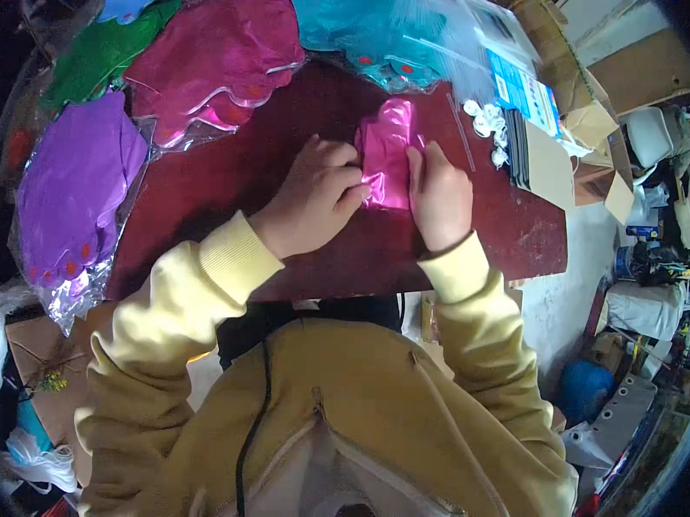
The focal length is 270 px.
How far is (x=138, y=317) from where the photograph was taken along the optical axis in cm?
15.9

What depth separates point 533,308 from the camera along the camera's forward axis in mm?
1090

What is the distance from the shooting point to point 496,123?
0.991 ft

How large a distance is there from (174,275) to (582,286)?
1.961 metres

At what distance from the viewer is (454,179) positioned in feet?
0.758

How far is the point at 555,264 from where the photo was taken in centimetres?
35.3

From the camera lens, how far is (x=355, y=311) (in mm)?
320

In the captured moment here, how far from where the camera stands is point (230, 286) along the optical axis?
19.7 cm

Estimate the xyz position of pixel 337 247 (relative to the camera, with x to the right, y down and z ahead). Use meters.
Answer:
(-0.009, -0.013, 0.303)

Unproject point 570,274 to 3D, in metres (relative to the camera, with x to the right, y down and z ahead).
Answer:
(1.349, 0.101, 1.148)

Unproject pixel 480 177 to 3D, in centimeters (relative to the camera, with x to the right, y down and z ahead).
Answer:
(18.6, -11.0, 31.6)

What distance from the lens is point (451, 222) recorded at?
238 millimetres

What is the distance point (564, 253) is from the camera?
0.364 m
